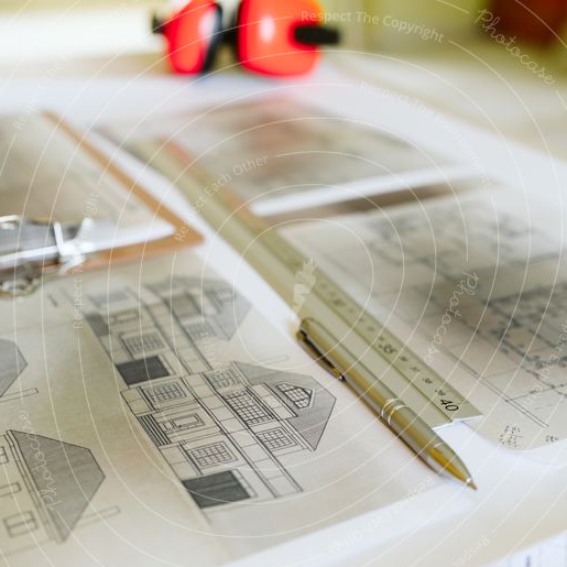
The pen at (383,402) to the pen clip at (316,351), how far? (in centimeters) Around 6 cm.
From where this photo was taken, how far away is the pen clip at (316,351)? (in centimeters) Roughly 65 cm from the viewpoint.
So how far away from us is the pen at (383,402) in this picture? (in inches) About 24 in.
